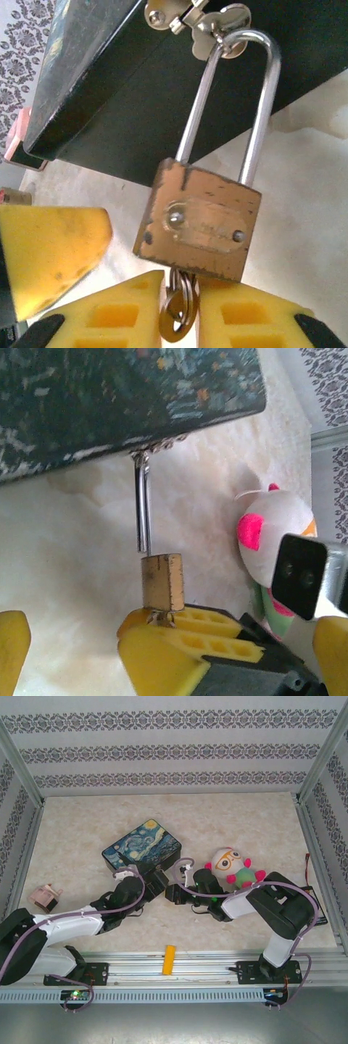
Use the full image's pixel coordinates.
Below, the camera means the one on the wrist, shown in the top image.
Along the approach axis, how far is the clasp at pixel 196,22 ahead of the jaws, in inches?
Roughly 1.5 inches.
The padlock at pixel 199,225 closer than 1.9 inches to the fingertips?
yes
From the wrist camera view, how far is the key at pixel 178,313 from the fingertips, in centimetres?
The key at pixel 178,313 is 1.6 centimetres away.
